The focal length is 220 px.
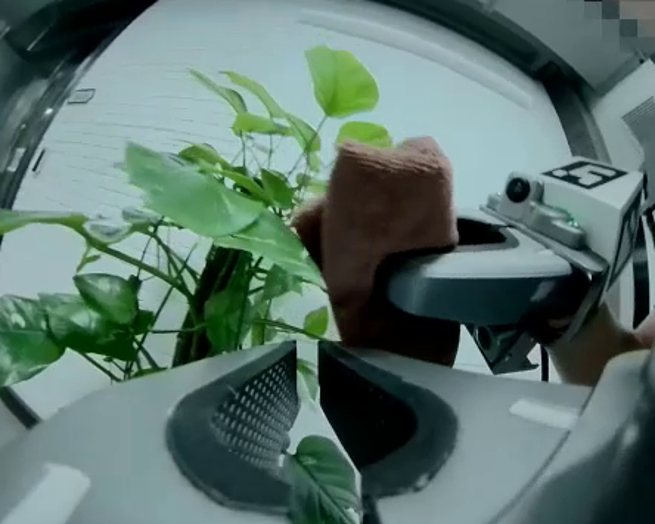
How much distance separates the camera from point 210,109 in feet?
2.459

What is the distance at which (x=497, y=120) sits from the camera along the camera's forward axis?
104.4cm

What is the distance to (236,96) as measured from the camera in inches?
13.35

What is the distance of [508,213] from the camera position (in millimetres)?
131

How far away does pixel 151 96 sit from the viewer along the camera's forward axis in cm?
70.3

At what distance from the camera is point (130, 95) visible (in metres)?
0.681

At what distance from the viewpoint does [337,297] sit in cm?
9.8

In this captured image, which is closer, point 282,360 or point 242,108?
point 282,360

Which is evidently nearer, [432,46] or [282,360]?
[282,360]

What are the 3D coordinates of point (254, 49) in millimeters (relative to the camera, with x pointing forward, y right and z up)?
(818, -364, 1103)

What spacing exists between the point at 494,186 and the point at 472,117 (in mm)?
444

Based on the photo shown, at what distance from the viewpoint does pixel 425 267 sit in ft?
0.295

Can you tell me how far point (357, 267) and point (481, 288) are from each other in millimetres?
56

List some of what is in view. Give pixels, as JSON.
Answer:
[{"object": "small leaf", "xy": [328, 502]}]

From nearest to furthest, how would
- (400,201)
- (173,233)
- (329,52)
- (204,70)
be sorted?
1. (400,201)
2. (329,52)
3. (173,233)
4. (204,70)

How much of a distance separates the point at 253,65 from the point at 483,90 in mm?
1447

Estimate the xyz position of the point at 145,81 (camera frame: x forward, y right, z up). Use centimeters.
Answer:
(70.0, -92.5, 90.5)

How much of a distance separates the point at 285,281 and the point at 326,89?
0.969 feet
